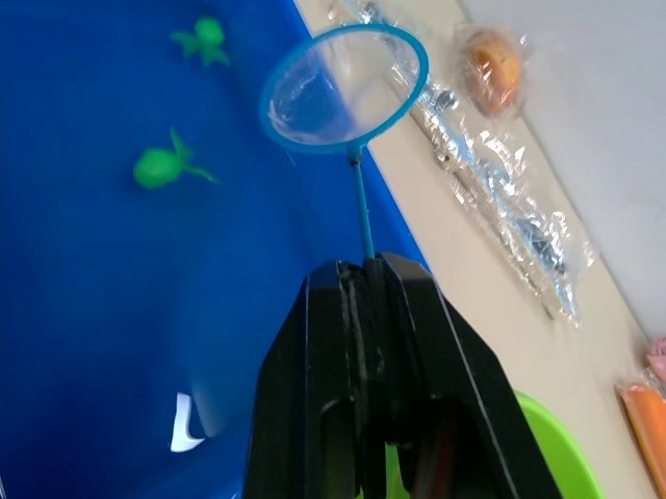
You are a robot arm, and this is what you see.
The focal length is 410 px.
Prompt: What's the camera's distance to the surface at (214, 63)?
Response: Depth: 0.260 m.

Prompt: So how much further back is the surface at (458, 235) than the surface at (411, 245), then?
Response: It's 0.168 m farther away.

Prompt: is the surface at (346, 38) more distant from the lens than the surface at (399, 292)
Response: yep

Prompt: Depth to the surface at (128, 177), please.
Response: Looks like 0.198 m.

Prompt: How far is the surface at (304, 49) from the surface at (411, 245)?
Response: I'd say 0.109 m.

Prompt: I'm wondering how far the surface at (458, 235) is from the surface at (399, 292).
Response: It's about 0.329 m.

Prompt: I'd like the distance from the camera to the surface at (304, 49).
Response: Close to 0.183 m.

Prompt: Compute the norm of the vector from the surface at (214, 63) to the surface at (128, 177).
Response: approx 0.106 m

